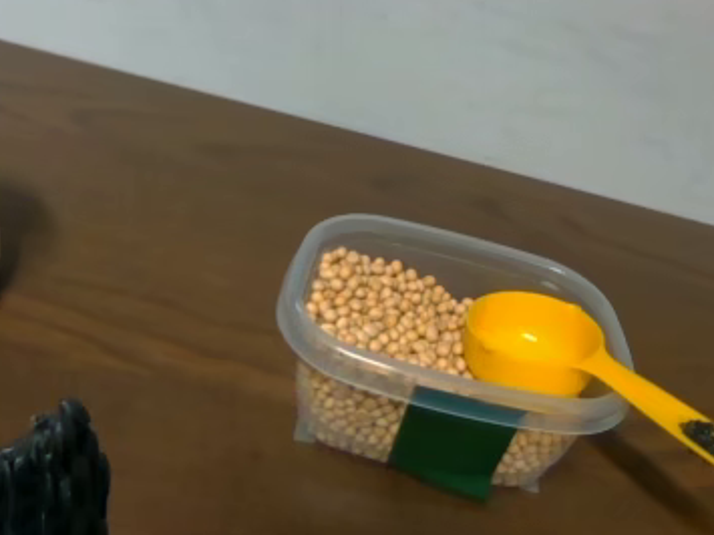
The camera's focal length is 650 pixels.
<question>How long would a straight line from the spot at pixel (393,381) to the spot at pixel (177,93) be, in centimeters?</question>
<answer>About 43.8 centimeters apart.</answer>
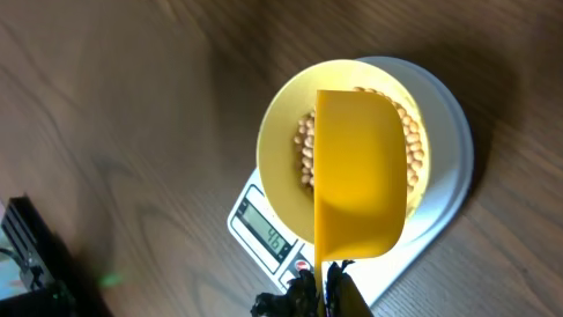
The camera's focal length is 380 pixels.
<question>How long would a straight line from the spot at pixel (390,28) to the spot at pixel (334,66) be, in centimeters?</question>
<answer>About 9.4 centimeters apart.</answer>
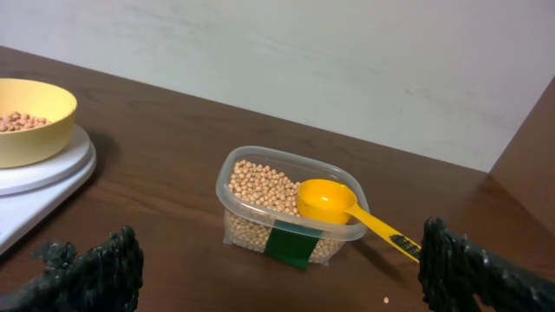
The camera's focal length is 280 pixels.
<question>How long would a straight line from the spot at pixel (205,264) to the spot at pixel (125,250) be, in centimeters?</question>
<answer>About 20.1 centimeters apart.</answer>
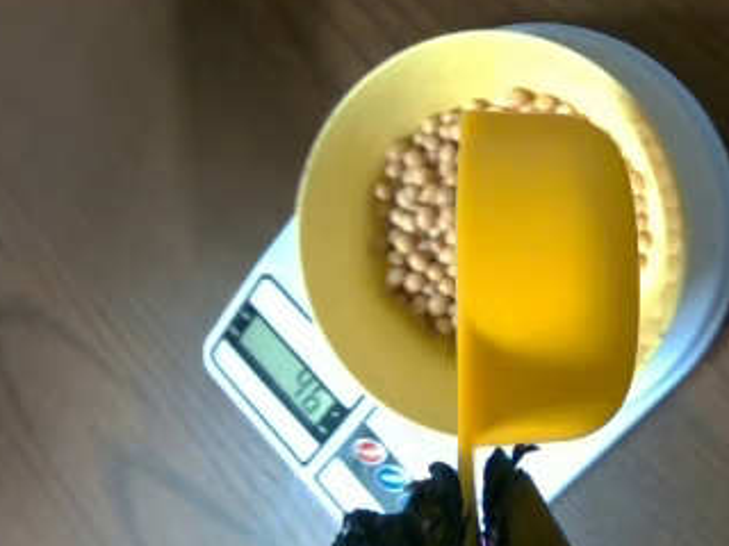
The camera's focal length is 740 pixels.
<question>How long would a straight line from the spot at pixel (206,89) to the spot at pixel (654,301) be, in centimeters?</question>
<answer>About 23.9 centimeters apart.</answer>
